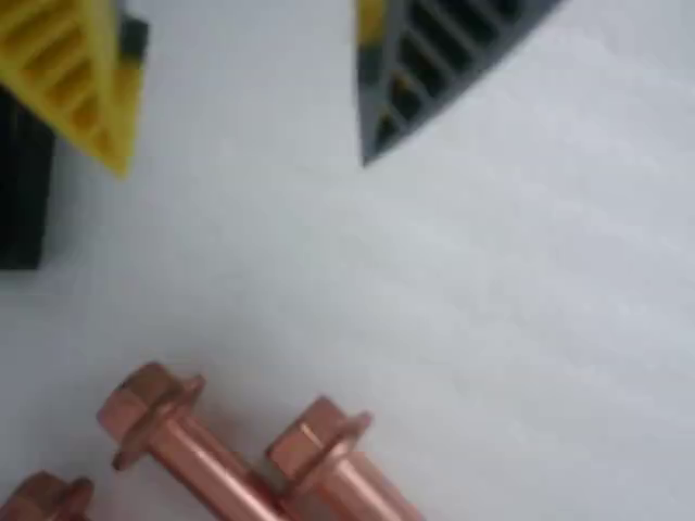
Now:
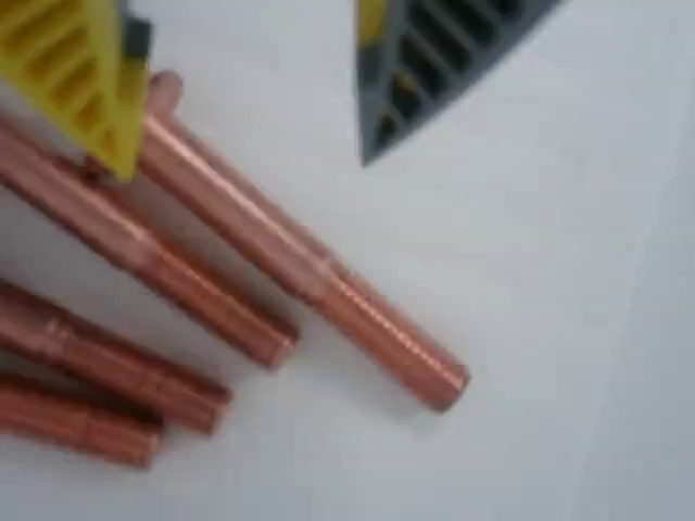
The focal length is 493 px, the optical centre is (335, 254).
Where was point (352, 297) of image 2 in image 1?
moved
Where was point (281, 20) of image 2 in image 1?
out of view
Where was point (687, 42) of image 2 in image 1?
out of view
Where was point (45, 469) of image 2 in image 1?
out of view
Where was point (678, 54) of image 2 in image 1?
out of view
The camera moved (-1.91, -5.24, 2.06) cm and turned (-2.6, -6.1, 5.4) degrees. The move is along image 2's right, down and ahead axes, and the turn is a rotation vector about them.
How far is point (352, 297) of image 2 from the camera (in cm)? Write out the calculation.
Match in image 1: it moved, so can't triangulate
Estimated depth ≈ 15.6 cm
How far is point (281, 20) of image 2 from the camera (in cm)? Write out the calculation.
Match in image 1: out of view, so can't triangulate
Estimated depth ≈ 16.5 cm
